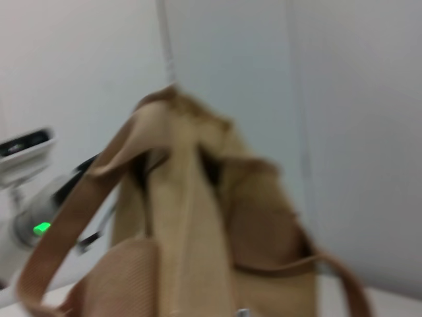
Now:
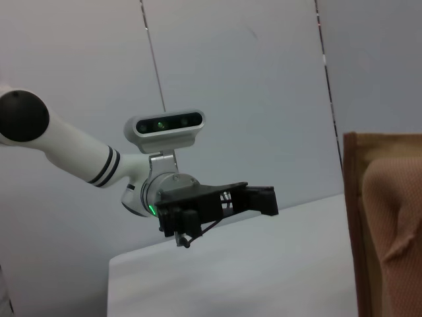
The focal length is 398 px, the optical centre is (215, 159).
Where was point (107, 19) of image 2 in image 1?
out of view
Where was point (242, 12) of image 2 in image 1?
[90, 68]
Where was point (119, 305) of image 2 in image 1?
out of view
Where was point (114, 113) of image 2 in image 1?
out of view
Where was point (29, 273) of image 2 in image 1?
out of view
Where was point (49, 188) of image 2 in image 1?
out of view
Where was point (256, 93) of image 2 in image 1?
[105, 146]
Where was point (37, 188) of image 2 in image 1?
out of view
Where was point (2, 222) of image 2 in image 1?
out of view
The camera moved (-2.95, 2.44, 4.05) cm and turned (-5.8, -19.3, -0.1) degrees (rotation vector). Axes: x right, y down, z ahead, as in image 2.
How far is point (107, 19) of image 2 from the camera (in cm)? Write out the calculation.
In image 1: out of view, so can't triangulate
Depth ≈ 83.4 cm
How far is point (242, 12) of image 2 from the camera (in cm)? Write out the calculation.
In image 1: (90, 68)
Lens distortion: small
Corrected for the turn = (90, 68) rotated by (5.8, 19.3, 0.1) degrees = (227, 29)
Shift in y = 29 − 12 = 17 px
Pixels from centre = 29 − 159 = -130 px
Depth = (focal length × move down − pixels from centre × move ahead) ÷ shift = (398 × 2.44 − (-130) × 4.05) ÷ 17 = (971.12 − (-526.5)) ÷ 17 = 1497.62 ÷ 17 = 88.1 cm
